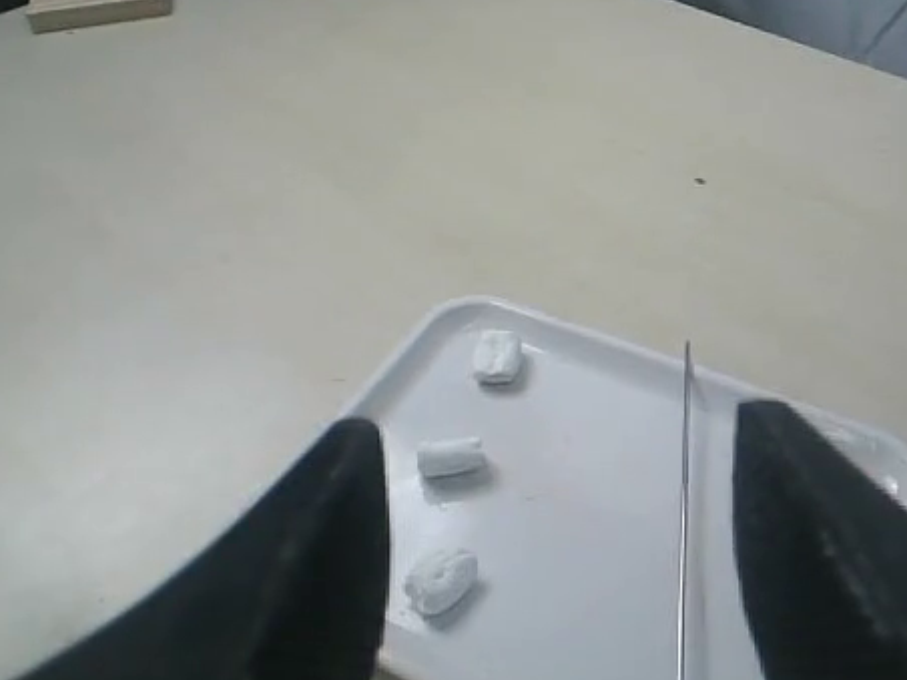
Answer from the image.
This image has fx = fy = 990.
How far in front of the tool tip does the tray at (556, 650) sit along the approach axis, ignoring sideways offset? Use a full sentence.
Along the gripper's pointing direction, the tray at (556, 650) lies ahead of the fingertips by 0.199 m.

